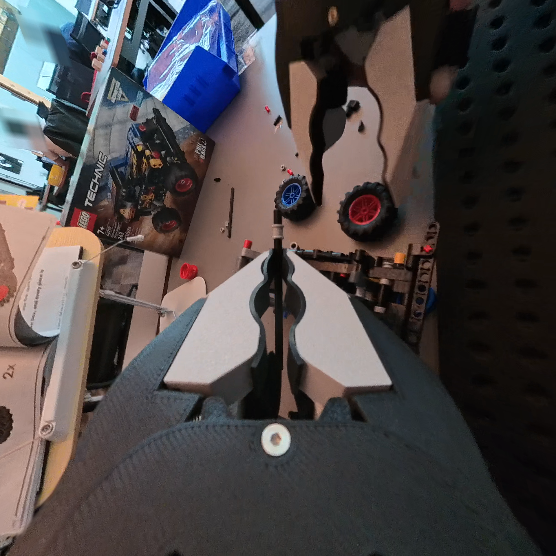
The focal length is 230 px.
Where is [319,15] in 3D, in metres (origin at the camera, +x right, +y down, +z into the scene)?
(0.024, -0.152, 0.135)

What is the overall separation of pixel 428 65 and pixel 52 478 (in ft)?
1.51

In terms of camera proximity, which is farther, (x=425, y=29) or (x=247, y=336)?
(x=425, y=29)

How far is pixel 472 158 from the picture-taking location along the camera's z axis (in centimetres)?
18.2

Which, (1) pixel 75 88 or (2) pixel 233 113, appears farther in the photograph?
(1) pixel 75 88

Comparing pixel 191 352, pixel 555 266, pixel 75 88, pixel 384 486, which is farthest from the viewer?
pixel 75 88

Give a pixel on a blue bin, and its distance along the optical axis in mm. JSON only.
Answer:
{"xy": [195, 75], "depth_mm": 428}

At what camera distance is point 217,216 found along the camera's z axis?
439 millimetres

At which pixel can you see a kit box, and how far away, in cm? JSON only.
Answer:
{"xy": [135, 180], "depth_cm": 41.3}

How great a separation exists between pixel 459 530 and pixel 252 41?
662 mm

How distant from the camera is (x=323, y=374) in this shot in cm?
6.6

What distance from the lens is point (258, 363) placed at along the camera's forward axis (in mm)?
71

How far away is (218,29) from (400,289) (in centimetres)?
61.6

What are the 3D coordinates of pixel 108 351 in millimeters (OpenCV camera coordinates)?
(-957, 418, 1317)

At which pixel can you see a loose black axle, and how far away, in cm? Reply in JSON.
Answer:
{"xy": [231, 210], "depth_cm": 40.8}

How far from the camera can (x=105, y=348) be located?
1303 mm

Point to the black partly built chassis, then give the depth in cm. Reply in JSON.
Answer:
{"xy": [376, 276], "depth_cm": 16.9}

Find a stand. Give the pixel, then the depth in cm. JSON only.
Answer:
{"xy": [72, 318], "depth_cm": 28.4}

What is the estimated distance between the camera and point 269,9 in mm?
1825

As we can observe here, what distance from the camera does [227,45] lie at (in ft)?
1.45

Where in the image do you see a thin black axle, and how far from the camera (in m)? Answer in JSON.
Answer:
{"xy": [277, 294], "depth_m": 0.137}

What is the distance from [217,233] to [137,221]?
0.495ft

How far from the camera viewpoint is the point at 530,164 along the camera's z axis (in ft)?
0.52
